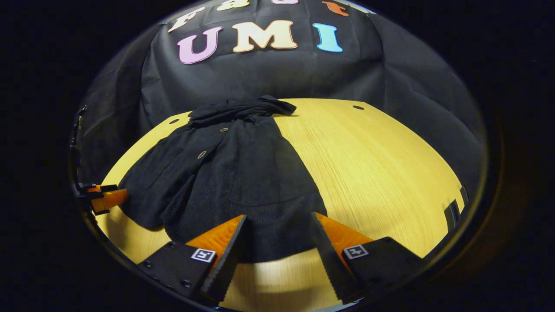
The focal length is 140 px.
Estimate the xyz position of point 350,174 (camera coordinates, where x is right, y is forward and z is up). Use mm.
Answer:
(127, 212, -8)

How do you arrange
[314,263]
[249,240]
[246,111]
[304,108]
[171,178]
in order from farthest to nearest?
[304,108] > [246,111] > [171,178] > [249,240] > [314,263]

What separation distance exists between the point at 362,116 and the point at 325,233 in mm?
511

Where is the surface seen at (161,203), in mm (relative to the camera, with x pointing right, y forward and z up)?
(-180, 169, -62)

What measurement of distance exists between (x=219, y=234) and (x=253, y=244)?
0.175 feet

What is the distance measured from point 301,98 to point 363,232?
84.2 centimetres

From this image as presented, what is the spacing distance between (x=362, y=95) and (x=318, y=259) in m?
1.06

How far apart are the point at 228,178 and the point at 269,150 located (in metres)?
0.10

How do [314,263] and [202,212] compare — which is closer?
[314,263]

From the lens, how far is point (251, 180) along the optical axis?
21.1 cm

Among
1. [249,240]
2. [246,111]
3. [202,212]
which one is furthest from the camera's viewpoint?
[246,111]

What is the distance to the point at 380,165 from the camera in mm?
220

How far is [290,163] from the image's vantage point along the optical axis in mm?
236

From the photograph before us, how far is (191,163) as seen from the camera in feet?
0.79

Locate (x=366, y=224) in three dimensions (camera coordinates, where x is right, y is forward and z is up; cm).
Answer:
(11.8, 14.2, -7.9)

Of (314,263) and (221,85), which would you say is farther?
(221,85)

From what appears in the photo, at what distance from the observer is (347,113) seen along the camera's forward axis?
1.432 feet

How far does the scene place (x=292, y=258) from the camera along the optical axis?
0.13 meters

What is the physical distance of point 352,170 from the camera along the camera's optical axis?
220 millimetres

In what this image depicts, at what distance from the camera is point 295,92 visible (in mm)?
718

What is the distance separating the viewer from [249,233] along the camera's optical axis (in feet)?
0.49

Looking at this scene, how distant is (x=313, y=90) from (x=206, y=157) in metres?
0.78

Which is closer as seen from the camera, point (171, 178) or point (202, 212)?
point (202, 212)
